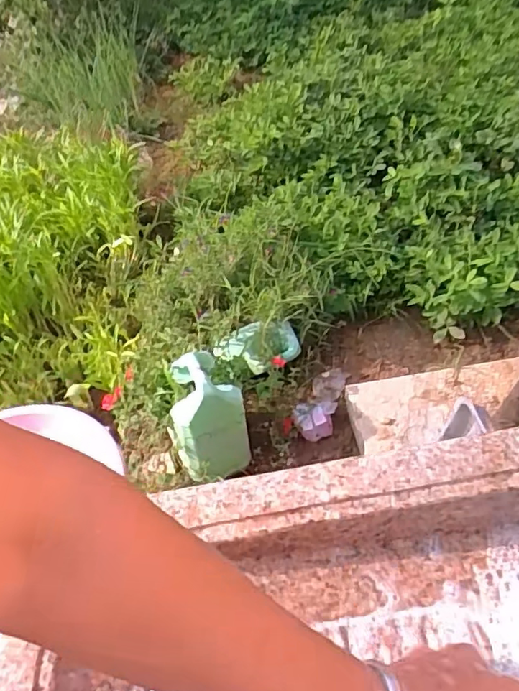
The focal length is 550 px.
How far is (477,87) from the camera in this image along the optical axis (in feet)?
8.102

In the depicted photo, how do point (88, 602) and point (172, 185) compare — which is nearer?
point (88, 602)

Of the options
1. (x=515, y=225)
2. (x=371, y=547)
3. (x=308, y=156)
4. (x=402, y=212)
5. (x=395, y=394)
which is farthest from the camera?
(x=308, y=156)

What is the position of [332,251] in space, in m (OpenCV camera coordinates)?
(0.224, -0.290, 1.678)

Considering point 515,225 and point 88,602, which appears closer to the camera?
point 88,602

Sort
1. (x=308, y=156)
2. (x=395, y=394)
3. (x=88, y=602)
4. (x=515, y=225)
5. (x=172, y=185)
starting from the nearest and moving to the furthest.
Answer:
(x=88, y=602)
(x=395, y=394)
(x=515, y=225)
(x=308, y=156)
(x=172, y=185)

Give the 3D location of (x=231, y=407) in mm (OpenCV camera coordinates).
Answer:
(-62, 140, 1228)

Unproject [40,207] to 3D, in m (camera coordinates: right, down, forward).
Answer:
(-0.787, -0.495, 1.963)

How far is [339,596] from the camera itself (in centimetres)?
43.5

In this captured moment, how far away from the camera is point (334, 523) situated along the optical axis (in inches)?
16.89

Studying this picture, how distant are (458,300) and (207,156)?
1307 millimetres

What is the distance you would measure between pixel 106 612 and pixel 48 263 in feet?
5.124

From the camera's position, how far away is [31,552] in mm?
225

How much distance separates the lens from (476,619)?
42.7 centimetres

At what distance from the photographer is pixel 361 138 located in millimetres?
2129

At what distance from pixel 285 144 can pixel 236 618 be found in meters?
2.026

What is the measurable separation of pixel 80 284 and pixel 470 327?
1251mm

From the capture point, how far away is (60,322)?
5.743ft

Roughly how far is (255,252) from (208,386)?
0.518 m

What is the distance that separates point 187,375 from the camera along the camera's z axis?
123.8 cm

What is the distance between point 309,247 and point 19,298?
923 mm

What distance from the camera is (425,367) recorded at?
1517mm

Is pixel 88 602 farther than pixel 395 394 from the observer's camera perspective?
No
